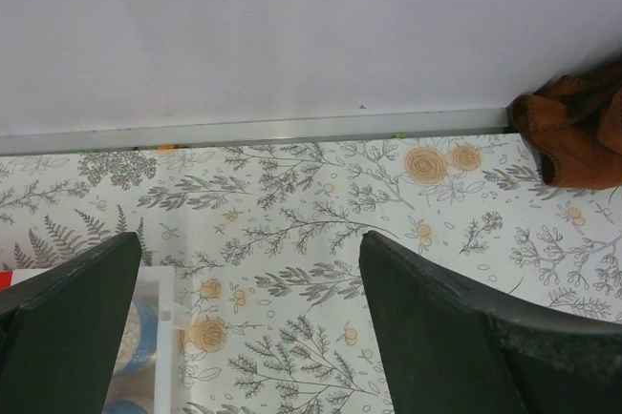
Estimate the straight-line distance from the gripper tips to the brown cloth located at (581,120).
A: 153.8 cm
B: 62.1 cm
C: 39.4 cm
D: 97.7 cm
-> C
